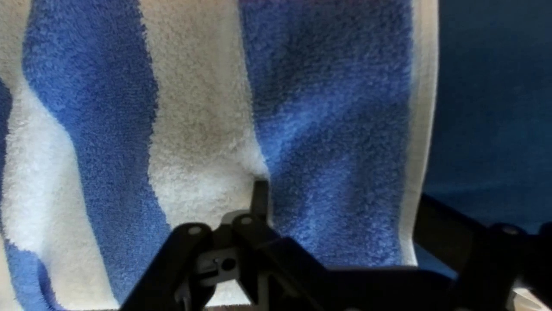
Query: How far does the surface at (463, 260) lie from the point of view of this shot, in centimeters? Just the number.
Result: 9.0
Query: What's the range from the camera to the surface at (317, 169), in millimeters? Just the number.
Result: 150
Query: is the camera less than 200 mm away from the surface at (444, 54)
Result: yes
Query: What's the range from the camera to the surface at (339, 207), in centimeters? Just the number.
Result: 16.0
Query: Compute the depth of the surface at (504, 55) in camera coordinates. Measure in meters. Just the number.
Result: 0.118
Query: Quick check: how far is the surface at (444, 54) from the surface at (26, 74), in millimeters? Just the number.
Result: 197
